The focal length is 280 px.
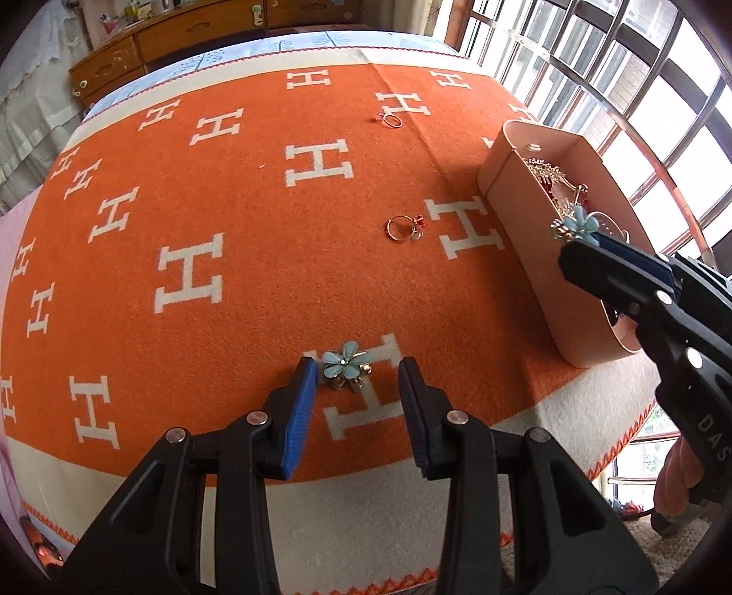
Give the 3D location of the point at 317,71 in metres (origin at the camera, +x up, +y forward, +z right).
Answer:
(0.246, 0.248, -0.047)

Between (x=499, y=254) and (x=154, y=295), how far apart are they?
0.213 metres

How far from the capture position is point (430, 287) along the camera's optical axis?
0.492 ft

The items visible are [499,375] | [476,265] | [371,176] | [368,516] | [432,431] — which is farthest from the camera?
[371,176]

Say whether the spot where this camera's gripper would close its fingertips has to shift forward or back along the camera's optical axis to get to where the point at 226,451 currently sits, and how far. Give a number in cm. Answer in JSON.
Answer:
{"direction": "back", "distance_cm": 7.0}

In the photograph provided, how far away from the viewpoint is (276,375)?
125 millimetres

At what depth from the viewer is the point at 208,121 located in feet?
0.658

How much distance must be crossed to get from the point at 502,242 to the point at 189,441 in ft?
0.637

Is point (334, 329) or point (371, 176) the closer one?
point (334, 329)

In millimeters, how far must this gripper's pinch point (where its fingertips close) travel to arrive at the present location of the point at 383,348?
14

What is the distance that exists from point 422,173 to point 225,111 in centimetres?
19.5

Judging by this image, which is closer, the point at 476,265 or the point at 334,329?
the point at 334,329

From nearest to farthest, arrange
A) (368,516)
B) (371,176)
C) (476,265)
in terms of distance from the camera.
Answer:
(368,516) < (476,265) < (371,176)

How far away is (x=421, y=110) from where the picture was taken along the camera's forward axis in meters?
0.222

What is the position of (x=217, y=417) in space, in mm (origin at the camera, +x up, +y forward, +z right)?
(-63, 114, -69)

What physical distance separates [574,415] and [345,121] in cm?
27.5

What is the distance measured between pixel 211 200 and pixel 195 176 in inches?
1.35

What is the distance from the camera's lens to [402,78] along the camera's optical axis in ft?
0.825

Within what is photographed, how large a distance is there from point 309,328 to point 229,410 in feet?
0.190

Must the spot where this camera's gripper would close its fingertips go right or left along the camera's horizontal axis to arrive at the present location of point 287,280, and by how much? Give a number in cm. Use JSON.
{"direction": "left", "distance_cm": 3.7}

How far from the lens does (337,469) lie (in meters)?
0.110

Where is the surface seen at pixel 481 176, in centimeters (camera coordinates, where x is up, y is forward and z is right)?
(8.1, 18.0, 8.9)

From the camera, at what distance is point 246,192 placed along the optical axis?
16.7cm

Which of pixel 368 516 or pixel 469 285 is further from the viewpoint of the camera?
pixel 469 285

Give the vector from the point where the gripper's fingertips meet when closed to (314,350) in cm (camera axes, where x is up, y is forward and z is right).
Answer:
(0.4, 0.1, -2.1)

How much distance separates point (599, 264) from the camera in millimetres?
76

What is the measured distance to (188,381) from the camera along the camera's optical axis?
4.68 inches
